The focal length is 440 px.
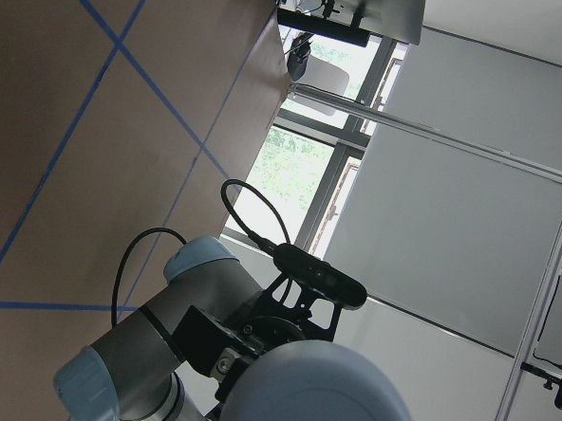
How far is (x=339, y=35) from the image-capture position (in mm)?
1112

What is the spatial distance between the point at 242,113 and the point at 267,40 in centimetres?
19.3

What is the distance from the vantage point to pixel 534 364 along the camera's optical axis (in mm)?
1173

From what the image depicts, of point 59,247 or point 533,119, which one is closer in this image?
point 59,247

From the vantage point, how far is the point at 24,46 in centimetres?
48.4

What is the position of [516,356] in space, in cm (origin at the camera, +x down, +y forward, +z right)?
(38.4, 115.9, 61.7)

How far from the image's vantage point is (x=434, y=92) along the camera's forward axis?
2745 millimetres

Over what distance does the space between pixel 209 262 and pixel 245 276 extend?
0.043m

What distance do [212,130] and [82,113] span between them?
0.431 m

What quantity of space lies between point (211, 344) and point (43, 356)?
58.9 centimetres

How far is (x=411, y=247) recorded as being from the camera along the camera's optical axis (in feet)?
8.041

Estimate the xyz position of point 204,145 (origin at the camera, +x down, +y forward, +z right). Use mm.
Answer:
(-150, 1015, -177)

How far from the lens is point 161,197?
3.029ft

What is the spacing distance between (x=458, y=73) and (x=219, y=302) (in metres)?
2.741

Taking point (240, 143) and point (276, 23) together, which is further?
point (240, 143)

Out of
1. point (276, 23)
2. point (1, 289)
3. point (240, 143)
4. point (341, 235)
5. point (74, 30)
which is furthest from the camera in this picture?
point (341, 235)

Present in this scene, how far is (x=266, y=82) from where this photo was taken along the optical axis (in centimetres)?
122.8

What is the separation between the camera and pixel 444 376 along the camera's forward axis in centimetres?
213.0

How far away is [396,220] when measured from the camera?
248.9 cm

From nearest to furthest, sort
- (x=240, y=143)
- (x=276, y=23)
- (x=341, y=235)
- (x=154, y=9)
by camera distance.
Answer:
1. (x=154, y=9)
2. (x=276, y=23)
3. (x=240, y=143)
4. (x=341, y=235)

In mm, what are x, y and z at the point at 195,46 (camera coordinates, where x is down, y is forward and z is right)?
(-304, 815, -159)

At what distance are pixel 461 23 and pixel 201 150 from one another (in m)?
2.329

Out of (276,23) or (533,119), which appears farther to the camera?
(533,119)
